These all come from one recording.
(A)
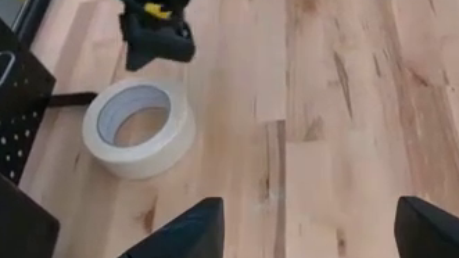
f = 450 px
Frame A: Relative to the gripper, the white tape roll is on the left.
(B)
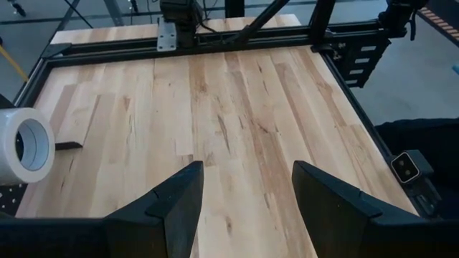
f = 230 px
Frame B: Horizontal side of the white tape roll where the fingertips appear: right
